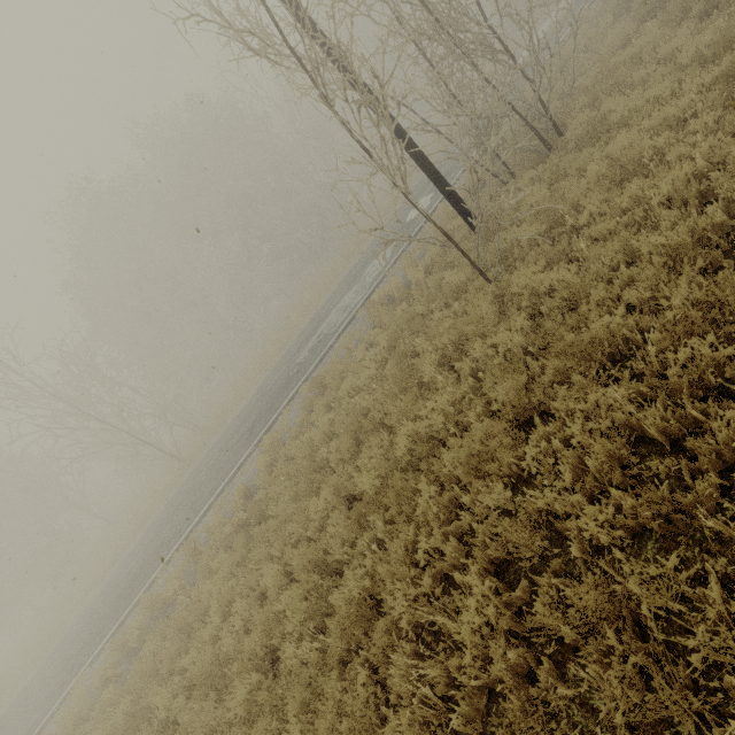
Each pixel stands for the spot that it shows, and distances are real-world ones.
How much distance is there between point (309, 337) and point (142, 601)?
1129 centimetres

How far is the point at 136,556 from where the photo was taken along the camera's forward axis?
1605 cm

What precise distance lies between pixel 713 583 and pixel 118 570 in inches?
856

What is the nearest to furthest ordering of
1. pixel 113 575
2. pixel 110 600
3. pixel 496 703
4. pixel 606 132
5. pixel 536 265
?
pixel 496 703
pixel 536 265
pixel 606 132
pixel 110 600
pixel 113 575

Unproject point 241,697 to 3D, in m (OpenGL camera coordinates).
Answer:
(-1.75, -4.59, -5.11)

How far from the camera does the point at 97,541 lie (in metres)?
30.2

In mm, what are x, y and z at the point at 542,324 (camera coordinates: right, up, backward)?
(2802, 689, -5879)

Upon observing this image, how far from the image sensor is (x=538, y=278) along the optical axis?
6.02 meters

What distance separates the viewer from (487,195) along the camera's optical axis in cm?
1151

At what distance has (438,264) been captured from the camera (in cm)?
1020

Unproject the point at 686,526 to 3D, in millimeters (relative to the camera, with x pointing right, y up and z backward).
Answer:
(2727, -1361, -3145)

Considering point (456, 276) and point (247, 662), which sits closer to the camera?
point (247, 662)

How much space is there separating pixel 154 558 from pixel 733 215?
59.1ft

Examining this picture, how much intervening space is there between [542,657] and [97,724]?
11.6 meters

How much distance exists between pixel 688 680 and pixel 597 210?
643 cm

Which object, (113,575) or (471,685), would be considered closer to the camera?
(471,685)

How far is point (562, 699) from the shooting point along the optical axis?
3049 mm

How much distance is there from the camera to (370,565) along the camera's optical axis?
511 centimetres

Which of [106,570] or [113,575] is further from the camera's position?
[106,570]

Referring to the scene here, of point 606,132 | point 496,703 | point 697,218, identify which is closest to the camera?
point 496,703

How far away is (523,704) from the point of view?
3078 mm

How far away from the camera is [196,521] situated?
12969 mm

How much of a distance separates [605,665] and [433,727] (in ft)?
5.42
